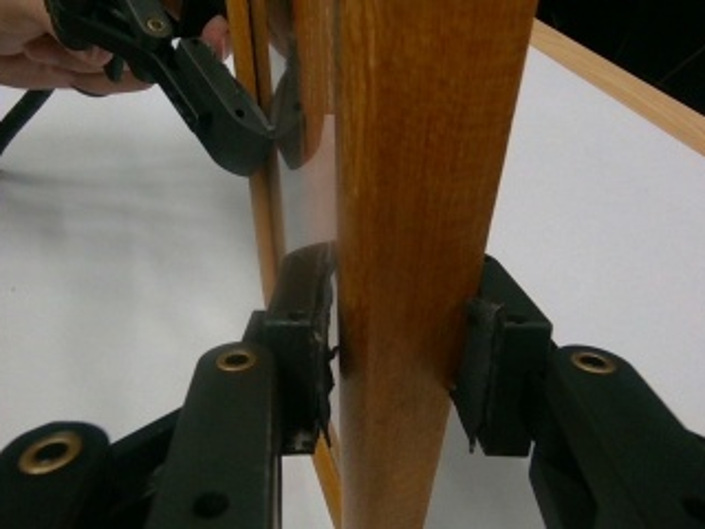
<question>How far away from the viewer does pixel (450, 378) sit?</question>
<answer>91 mm</answer>
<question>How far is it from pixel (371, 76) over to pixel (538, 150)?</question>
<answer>360 mm</answer>
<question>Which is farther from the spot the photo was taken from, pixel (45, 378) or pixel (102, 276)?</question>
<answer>Pixel (102, 276)</answer>
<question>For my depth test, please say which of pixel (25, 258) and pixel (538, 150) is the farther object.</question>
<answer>Pixel (538, 150)</answer>
